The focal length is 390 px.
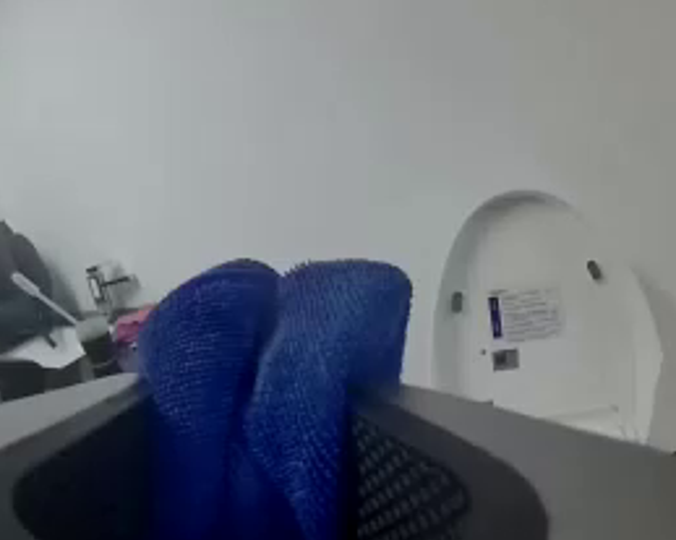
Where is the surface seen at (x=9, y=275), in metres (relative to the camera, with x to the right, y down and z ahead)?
(-1.103, 0.081, 1.079)

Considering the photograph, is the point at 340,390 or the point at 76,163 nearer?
the point at 340,390

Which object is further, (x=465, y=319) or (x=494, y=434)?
(x=465, y=319)

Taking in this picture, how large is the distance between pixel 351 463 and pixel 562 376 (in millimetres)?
929

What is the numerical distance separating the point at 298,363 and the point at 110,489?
5.3 centimetres

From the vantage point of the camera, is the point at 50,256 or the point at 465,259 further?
the point at 50,256

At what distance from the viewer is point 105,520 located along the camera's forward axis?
7.9 cm

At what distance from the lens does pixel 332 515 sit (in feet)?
0.328

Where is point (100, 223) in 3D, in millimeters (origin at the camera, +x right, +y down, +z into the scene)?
(-789, -128, 1165)

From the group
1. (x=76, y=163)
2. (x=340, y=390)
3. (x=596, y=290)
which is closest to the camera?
(x=340, y=390)

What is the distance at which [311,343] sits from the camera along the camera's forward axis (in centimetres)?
9.7

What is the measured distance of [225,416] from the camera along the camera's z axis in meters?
0.096

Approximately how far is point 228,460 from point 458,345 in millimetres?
830

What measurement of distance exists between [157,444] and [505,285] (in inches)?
32.98

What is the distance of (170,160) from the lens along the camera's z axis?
1.039m

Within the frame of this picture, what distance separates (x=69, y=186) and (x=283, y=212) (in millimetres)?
814

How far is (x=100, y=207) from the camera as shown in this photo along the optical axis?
114.8 cm

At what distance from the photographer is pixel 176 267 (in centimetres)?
114.1

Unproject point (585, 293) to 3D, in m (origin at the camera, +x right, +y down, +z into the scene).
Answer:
(0.526, 0.069, 0.827)

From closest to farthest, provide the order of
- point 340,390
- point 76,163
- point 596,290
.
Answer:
point 340,390 → point 596,290 → point 76,163

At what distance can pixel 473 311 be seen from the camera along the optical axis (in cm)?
85.3

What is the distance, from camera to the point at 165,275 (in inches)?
45.60

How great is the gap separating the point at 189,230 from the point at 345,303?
3.557 ft
